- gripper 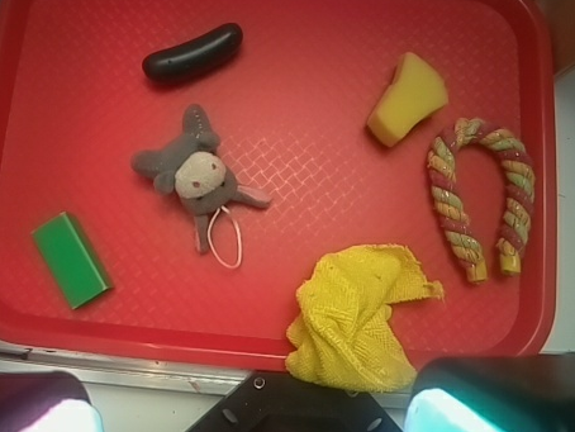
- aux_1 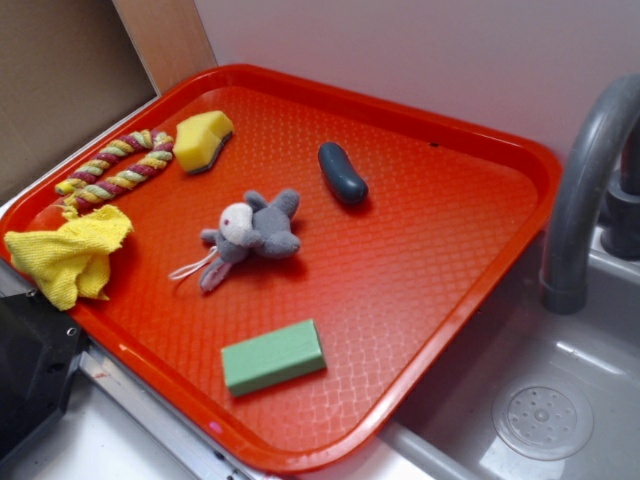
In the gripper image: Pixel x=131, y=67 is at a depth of 30.3 cm.
